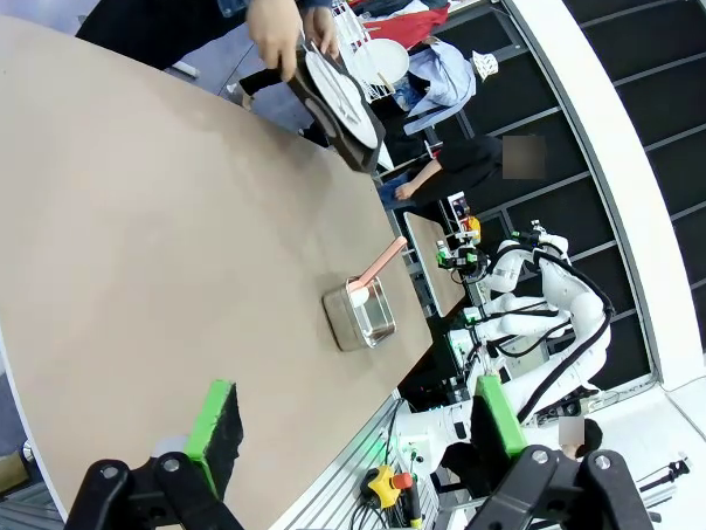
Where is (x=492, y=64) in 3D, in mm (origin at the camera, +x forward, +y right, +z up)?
(2946, 1088, 1560)

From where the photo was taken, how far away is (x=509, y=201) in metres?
4.861

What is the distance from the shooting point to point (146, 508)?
0.091 meters

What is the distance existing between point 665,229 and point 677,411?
1.991 metres

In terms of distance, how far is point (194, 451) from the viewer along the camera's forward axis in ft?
0.350

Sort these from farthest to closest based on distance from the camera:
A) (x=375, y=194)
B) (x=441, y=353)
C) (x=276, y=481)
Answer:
(x=441, y=353) → (x=375, y=194) → (x=276, y=481)

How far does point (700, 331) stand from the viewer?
12.133 ft

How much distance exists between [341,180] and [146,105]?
0.631 m

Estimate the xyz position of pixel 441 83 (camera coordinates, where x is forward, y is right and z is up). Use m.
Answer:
(2.915, 0.654, 1.344)

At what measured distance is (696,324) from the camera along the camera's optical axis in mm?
3720

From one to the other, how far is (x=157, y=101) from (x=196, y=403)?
0.378m

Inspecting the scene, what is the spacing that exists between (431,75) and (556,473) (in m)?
3.214

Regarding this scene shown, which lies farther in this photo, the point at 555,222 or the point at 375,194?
the point at 555,222

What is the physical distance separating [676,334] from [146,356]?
5.272 metres

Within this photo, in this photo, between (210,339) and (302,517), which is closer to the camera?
(210,339)

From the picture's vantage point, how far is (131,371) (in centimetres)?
33.0

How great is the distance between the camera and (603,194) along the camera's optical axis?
171.85 inches

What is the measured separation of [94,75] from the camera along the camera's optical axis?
0.387 m

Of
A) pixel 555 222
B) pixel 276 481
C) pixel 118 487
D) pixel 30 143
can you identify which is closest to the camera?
pixel 118 487

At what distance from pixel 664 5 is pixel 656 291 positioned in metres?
3.548

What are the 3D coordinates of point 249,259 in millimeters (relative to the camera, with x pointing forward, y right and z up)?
(566, -140, 8)

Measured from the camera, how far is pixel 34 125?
0.300 m

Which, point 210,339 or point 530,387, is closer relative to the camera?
point 210,339
